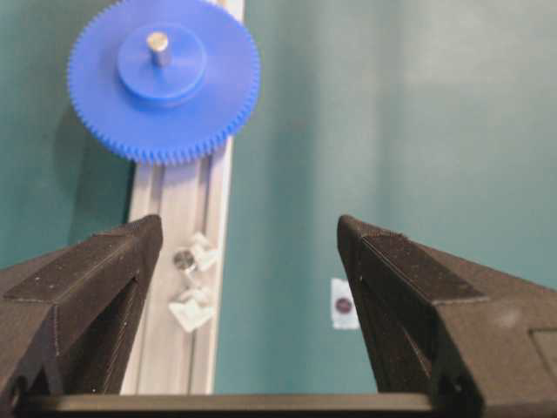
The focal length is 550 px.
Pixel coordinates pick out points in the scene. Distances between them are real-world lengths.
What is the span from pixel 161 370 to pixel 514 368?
0.870 ft

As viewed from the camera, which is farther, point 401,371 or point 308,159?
point 308,159

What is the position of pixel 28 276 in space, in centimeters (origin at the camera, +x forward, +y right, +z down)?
(11.0, -4.8, 1.4)

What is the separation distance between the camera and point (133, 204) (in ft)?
1.13

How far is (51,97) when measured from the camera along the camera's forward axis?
39.0 cm

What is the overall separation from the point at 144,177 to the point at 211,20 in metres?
0.11

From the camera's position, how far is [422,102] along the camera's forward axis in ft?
1.34

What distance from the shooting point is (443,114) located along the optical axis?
0.41 meters

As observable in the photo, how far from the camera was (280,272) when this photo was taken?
0.36 meters

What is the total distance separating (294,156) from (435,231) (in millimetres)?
110

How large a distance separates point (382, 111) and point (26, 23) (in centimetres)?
26.9

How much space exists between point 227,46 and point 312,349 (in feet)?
0.64

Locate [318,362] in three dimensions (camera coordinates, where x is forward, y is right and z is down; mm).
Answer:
(338, 30, 96)

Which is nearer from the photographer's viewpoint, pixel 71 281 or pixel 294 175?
pixel 71 281

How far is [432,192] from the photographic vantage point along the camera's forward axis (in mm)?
387

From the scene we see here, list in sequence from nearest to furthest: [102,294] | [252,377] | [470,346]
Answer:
[470,346]
[102,294]
[252,377]

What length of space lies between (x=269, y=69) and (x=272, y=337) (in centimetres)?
19.5

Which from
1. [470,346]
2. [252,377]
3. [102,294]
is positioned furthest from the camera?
[252,377]

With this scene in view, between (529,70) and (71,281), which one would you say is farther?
(529,70)

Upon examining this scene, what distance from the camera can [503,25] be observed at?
426 mm

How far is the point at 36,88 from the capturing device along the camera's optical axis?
1.280 ft

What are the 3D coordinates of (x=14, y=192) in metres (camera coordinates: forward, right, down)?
(0.368, -0.169, -0.009)

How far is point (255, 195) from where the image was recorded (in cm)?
38.0
